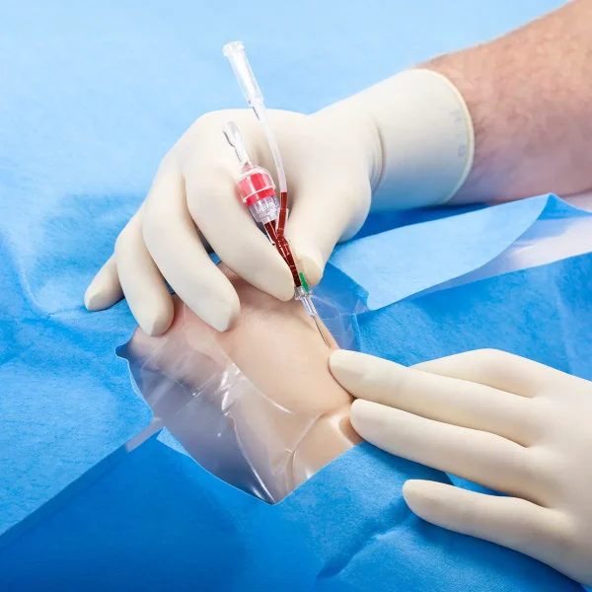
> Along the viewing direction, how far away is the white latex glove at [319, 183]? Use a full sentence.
The camera's distance to the white latex glove at [319, 183] comes out to 48.3 centimeters.
